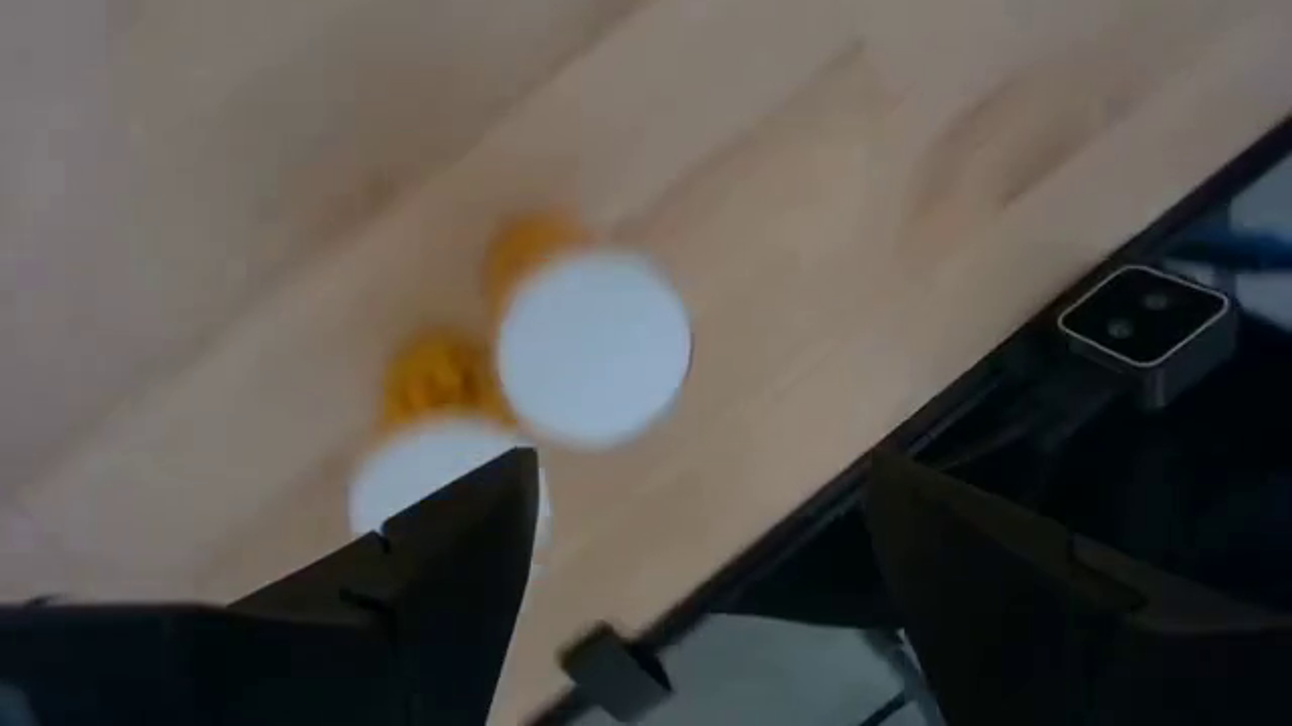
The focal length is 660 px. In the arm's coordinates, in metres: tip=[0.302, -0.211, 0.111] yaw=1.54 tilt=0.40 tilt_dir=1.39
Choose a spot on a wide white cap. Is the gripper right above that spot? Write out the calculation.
Wide white cap: pixel (594, 331)
Spot straight below the gripper: (628, 391)
Gap right in the picture: about -0.006 m
Gap up in the picture: about 0.015 m
Picture right, in the arm's axes = (cos(yaw), sin(yaw)) = (cos(1.54), sin(1.54)) = (0.031, 1.000)
Picture up, in the arm's axes = (-sin(yaw), cos(yaw)) = (-1.000, 0.031)
Move = gap right * picture right + gap up * picture up = -0.006 * (0.031, 1.000) + 0.015 * (-1.000, 0.031) = (-0.015, -0.006) m
Goal = tip + move = (0.302, -0.211) + (-0.015, -0.006) = (0.287, -0.217) m
Length of the move = sqrt((-0.015)^2 + (-0.006)^2) = 0.016 m
Lined up (within 0.02 m)? 0.016 < 0.02, so yes
